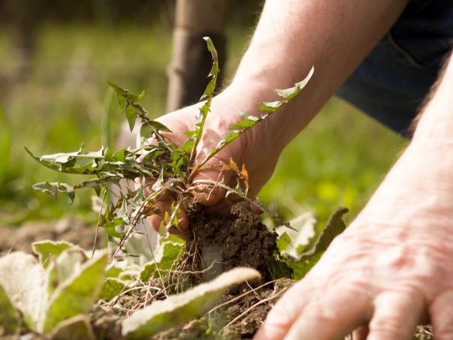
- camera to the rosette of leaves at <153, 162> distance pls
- ~0.767 m
